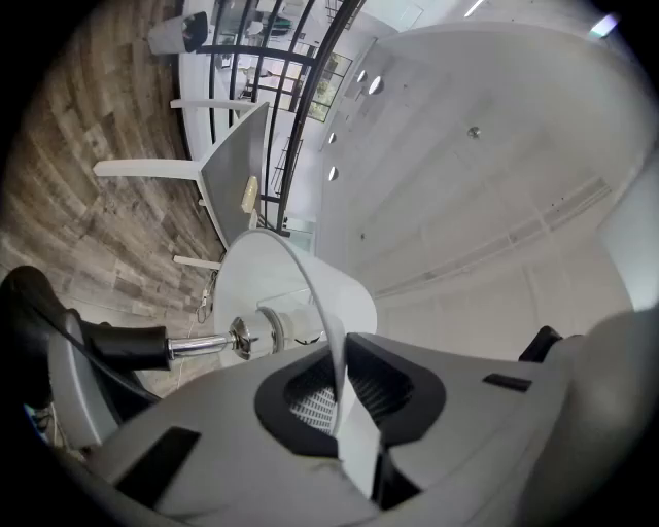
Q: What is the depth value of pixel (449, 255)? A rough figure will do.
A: 2.1m
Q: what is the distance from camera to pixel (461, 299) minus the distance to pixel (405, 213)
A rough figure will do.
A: -1.1m
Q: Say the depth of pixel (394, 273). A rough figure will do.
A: 3.1m
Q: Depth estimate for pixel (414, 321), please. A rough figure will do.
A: 2.5m
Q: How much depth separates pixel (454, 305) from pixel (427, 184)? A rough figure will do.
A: 0.5m
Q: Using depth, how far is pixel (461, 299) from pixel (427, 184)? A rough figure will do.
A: 2.1m
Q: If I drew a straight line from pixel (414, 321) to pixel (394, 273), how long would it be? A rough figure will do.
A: 1.0m
